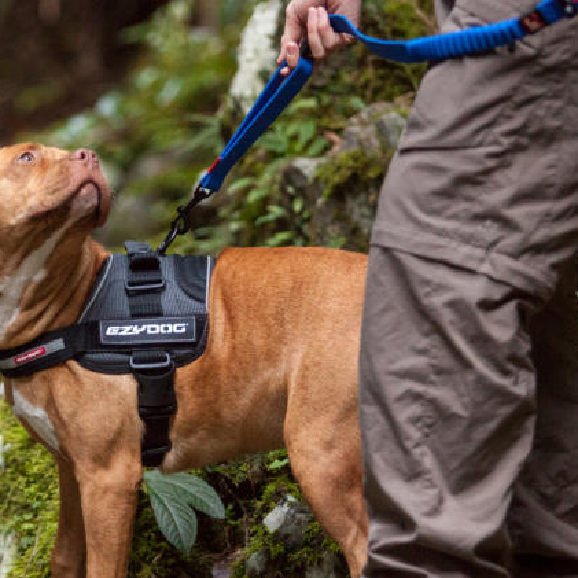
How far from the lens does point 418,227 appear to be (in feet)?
7.74

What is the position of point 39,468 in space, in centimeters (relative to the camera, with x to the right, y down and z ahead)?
(-113, 81, 452)

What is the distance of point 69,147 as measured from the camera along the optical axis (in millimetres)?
7669

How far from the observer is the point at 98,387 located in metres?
3.23

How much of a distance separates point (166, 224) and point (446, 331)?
13.3 ft

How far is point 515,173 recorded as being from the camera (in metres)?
2.33

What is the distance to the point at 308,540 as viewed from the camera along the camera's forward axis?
3.72 metres

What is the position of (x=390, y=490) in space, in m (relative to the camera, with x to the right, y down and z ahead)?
(0.23, 0.46, 2.30)

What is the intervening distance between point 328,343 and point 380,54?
34.5 inches

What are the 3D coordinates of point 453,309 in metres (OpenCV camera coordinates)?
(0.37, 0.05, 2.29)

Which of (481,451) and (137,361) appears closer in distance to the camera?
(481,451)

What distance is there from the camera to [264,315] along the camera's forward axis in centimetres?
326

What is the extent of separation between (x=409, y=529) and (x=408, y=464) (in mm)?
145

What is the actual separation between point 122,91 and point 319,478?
7.52 metres

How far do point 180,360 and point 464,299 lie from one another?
127 cm

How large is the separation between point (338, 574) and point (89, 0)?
1006cm

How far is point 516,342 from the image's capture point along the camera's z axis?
7.59ft

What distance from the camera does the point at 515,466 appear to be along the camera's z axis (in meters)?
2.33

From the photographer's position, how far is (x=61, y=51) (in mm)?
12410

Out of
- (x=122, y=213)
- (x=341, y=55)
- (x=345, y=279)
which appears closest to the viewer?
(x=345, y=279)

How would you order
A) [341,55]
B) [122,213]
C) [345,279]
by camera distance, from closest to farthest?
[345,279]
[341,55]
[122,213]

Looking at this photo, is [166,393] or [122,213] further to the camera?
[122,213]
